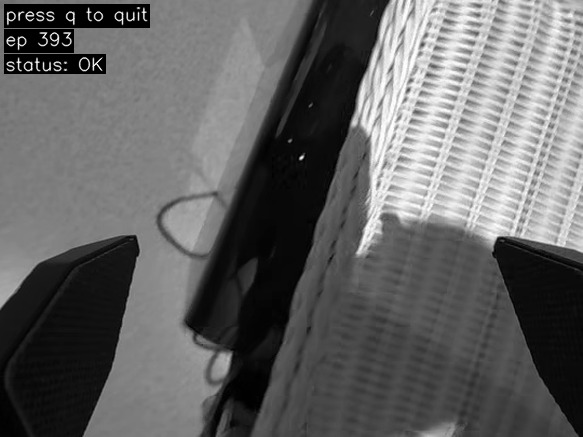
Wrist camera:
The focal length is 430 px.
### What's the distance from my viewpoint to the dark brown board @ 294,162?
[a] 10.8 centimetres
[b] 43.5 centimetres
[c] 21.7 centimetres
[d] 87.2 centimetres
c

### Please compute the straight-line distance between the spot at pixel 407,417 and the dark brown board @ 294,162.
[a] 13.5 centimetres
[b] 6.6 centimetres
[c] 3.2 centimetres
a

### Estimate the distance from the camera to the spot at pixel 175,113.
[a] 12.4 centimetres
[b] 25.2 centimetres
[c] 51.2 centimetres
c

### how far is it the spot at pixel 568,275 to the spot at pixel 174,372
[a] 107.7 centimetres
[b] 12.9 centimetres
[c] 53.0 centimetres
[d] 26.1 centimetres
c

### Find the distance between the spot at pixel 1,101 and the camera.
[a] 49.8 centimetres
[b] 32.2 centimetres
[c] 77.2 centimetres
a

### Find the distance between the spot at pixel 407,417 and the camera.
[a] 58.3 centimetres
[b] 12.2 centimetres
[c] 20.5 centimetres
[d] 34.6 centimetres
c

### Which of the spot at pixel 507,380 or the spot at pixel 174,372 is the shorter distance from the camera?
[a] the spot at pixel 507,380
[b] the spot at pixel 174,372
a

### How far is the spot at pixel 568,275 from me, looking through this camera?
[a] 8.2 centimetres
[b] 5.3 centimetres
a

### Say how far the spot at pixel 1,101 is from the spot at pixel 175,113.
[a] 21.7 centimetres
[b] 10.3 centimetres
a

